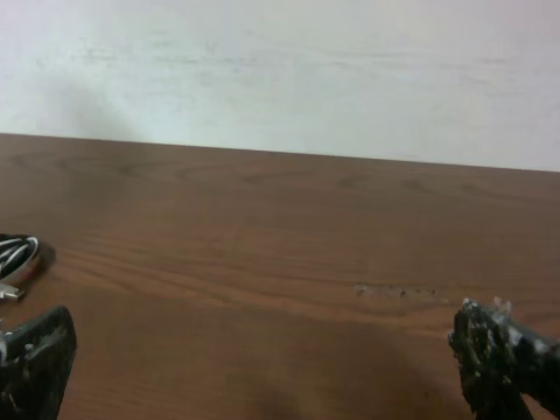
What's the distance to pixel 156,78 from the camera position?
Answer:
0.580 m
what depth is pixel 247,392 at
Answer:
0.261 m
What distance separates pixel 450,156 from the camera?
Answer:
0.570 m
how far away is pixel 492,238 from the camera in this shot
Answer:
0.419 m
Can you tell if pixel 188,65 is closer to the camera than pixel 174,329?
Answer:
no
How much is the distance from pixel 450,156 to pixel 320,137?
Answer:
0.193 m
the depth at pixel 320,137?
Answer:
0.587 m
